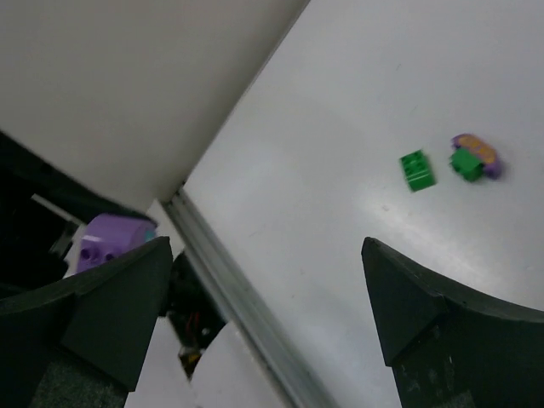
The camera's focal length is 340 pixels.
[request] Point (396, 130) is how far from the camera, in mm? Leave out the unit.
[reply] 490
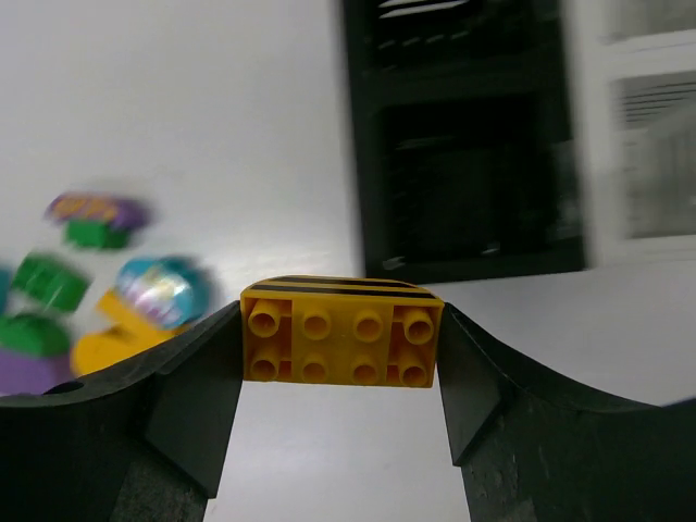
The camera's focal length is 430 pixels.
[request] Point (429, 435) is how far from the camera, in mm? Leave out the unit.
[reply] 329
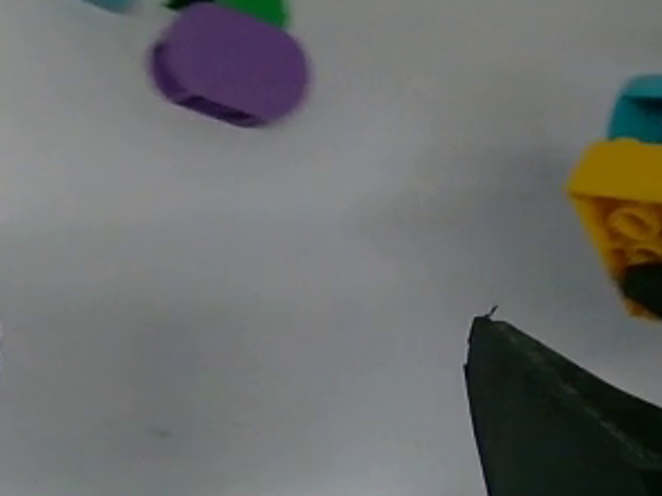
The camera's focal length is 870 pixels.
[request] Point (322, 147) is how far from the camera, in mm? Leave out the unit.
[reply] 396
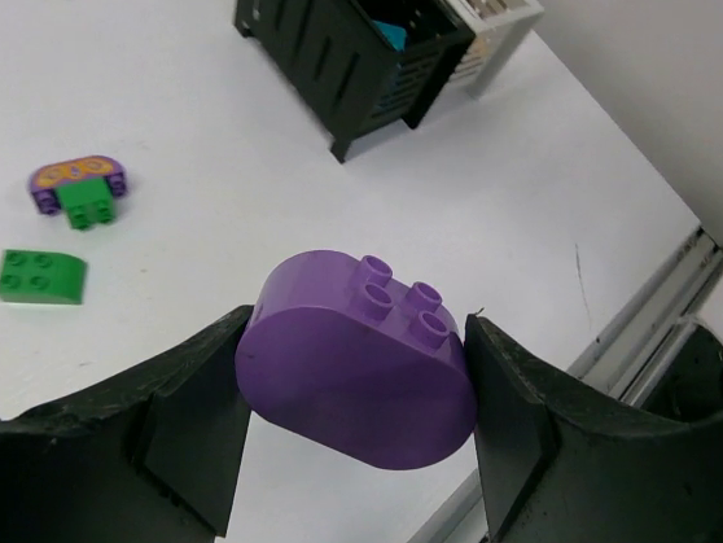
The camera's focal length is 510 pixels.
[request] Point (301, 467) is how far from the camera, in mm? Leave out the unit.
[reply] 370
